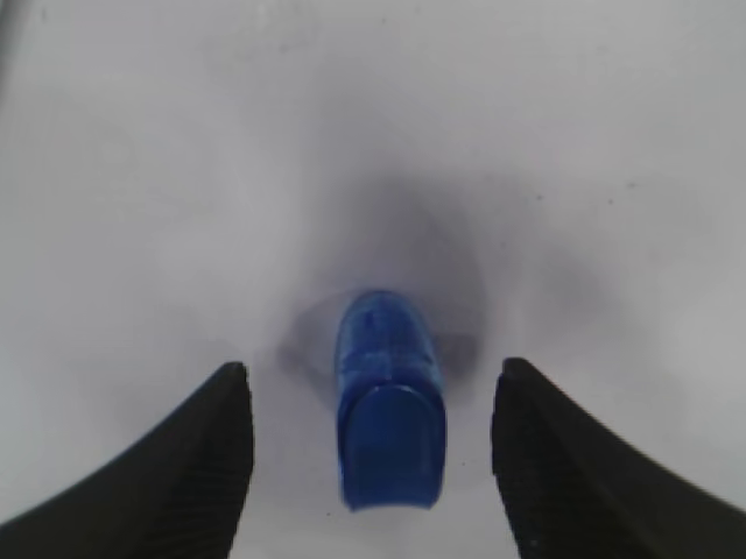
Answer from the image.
Report the longest visible dimension of the blue pencil sharpener. Give it in cm. Just the number. 4.2
what depth is the blue pencil sharpener at
Give it in cm. Just the number. 9.6
What's the blue pencil sharpener's width, in cm? Just the number. 1.8
